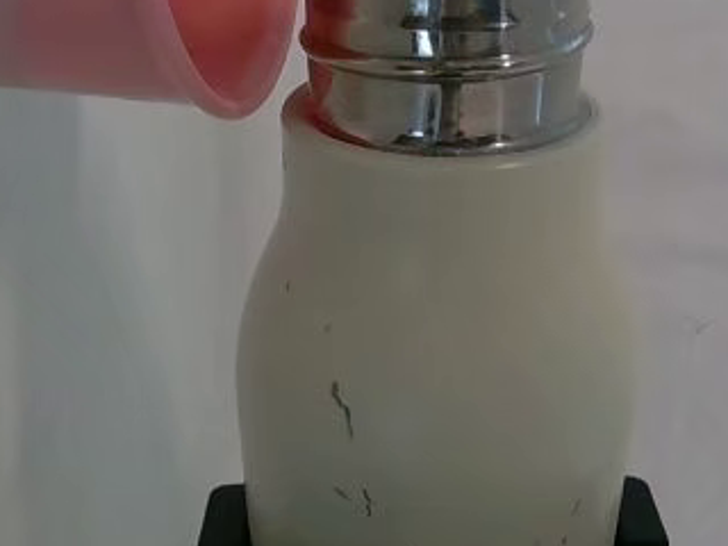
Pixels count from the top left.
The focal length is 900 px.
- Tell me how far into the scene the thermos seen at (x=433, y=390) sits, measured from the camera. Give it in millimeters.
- 125 millimeters, roughly.
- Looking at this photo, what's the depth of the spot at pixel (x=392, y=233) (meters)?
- 0.120 meters.
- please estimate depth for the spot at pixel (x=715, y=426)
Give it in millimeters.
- The camera is 477 millimeters from the spot at pixel (x=715, y=426).
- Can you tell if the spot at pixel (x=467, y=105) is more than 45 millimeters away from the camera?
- Yep.
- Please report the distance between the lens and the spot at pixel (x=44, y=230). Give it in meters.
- Looks like 0.241 meters.
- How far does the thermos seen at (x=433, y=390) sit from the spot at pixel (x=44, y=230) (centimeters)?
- I'd say 15.2 centimeters.
